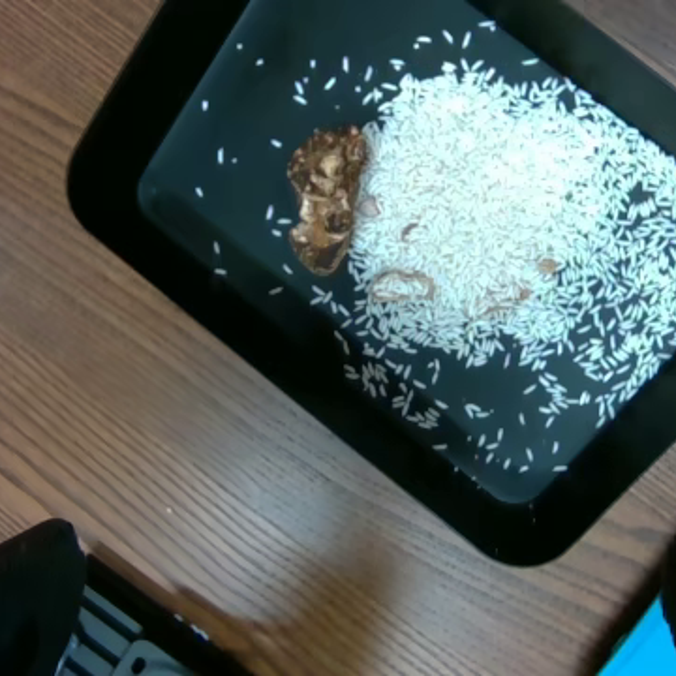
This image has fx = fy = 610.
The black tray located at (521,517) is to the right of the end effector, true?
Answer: yes
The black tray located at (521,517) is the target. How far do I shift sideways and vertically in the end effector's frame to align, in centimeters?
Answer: 6.9 to the right; 12.9 down
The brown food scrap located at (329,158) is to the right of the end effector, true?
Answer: no
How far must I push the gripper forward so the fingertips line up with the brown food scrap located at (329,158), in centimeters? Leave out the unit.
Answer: 19.0
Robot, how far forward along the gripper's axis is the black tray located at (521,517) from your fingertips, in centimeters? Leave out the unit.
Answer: 15.1
